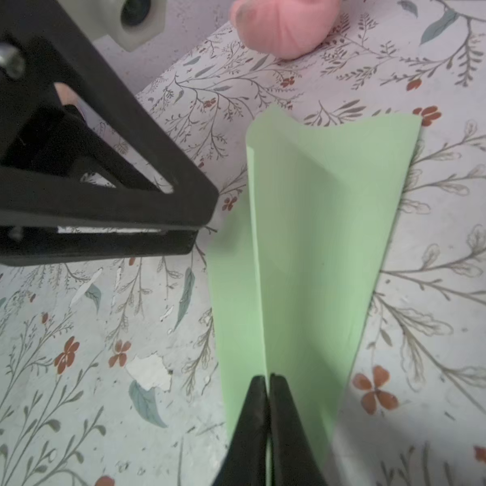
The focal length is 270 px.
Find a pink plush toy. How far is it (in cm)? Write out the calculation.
Location: (281, 27)
Endpoints: (237, 29), (329, 29)
Size in pixels = 329 - 237 = 92 px
Actual size ≈ 7.8 cm
Depth = focal length · actual size / size in pixels = 270 · 7.8 / 92 = 22.9 cm
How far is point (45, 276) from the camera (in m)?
0.228
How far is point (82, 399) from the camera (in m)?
0.143
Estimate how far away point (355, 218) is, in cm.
13.1
